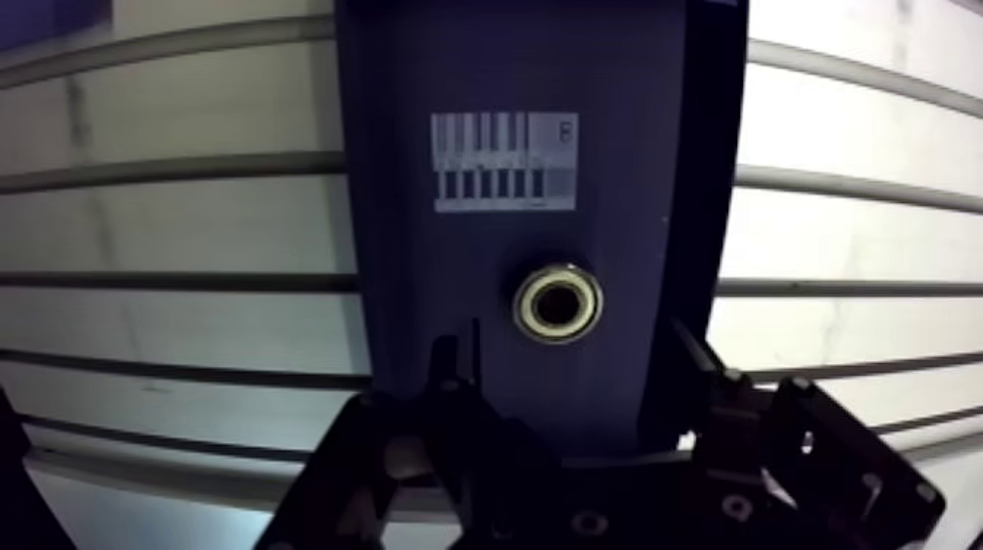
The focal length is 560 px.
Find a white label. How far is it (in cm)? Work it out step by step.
Position in the image: (505, 163)
Edge pixels: (432, 163), (577, 159)
Size in pixels = sqrt((577 - 432)^2 + (163 - 159)^2) = 145 px
Physical size ≈ 5.0 cm
Depth = focal length * physical size / size in pixels = 560 * 5.0 / 145 = 19.3 cm
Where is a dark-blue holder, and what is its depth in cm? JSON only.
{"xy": [645, 176], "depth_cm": 19.4}
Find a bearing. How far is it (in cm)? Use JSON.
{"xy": [559, 303], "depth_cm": 21.1}
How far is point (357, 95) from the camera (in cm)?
16.4
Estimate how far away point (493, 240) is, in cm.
20.5
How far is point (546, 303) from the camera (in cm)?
20.9
